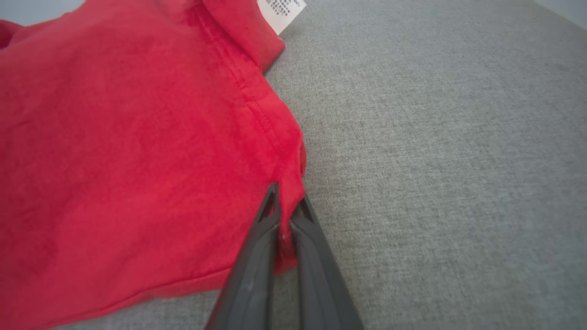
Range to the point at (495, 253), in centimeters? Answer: roughly 8.1 cm
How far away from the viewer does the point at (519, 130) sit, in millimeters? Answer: roughly 110 mm
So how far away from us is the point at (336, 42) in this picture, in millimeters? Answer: roughly 165 mm
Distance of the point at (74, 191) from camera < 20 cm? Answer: yes
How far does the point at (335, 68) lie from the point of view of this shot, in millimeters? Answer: roughly 147 mm
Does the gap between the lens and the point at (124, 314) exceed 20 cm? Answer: no
